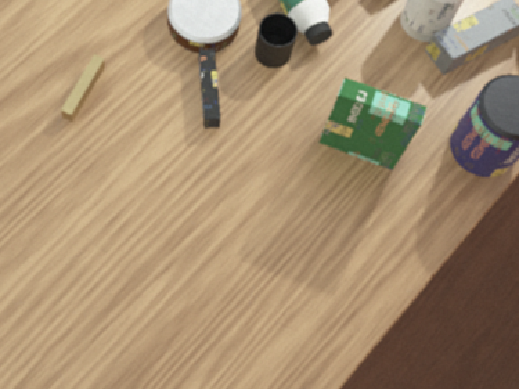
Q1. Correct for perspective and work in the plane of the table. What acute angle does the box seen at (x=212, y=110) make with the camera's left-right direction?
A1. About 85 deg.

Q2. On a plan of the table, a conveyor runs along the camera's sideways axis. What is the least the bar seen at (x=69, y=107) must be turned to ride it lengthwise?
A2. About 66 deg.

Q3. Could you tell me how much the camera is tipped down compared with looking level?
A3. About 69 deg.

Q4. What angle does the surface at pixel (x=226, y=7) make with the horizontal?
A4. About 0 deg.

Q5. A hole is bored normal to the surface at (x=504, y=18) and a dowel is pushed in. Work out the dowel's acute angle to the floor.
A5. About 90 deg.

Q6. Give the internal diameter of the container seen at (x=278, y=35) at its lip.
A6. About 4.2 cm.

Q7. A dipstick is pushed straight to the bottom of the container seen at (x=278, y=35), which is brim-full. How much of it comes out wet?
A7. About 4.8 cm.

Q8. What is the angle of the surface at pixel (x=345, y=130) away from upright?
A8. About 0 deg.

